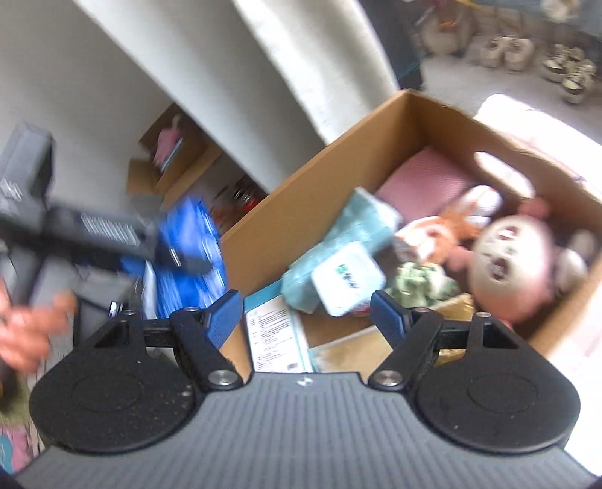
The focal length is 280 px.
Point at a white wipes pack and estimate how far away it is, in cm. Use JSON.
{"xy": [346, 278], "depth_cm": 28.3}
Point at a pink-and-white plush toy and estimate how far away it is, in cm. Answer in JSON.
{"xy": [508, 256], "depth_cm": 19.6}
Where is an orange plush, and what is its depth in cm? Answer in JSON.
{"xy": [448, 230], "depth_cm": 27.0}
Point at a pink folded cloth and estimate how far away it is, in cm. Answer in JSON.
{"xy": [425, 181], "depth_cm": 32.0}
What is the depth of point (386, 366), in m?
0.061
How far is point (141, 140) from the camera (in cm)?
103.1
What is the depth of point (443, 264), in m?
0.259
